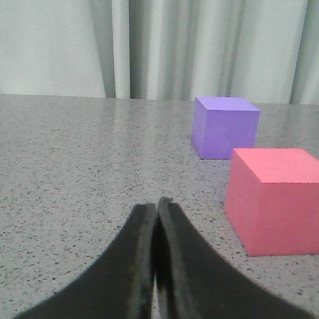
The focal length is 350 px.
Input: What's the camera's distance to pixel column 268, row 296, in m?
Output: 0.067 m.
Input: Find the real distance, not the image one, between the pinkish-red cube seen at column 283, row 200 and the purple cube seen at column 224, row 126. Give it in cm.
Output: 16.6 cm.
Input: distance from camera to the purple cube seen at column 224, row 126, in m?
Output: 0.390 m.
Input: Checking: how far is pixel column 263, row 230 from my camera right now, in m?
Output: 0.246 m.
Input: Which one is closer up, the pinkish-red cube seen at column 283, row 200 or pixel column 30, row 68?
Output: The pinkish-red cube seen at column 283, row 200.
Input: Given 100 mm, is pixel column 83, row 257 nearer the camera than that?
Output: No.
